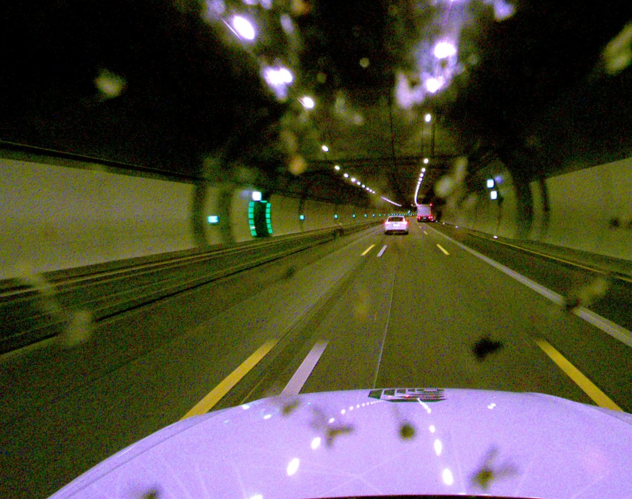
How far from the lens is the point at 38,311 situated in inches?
263

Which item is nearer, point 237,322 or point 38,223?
point 237,322

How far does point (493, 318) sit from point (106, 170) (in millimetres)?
14192

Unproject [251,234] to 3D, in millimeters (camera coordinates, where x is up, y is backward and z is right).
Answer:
(984, -29632, -3649)

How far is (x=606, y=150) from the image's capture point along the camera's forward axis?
13.1 m

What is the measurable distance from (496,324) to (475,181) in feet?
103

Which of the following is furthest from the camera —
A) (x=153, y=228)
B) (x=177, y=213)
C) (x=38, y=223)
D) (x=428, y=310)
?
(x=177, y=213)

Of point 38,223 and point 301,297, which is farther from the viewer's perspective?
point 38,223

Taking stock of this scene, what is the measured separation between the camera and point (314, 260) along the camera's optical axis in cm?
1651

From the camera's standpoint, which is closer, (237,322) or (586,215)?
(237,322)

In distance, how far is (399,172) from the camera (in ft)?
137

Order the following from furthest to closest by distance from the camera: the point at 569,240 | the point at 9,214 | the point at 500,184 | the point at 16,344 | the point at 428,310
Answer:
the point at 500,184 > the point at 569,240 > the point at 9,214 > the point at 428,310 > the point at 16,344

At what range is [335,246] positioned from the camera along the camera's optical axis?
911 inches

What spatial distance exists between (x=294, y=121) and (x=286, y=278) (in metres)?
15.8

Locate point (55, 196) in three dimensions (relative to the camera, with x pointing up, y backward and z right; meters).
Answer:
(1.58, -14.93, -7.26)

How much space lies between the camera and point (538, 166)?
20.2 meters

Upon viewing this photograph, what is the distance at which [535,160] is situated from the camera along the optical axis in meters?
20.3

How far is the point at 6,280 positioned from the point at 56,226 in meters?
2.44

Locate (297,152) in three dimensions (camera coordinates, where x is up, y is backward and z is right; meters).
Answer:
(6.25, -30.86, -0.98)

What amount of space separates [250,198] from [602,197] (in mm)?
20406

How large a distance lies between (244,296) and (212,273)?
8.62 ft

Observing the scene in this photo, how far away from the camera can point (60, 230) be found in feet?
50.0

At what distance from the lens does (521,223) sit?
2354cm
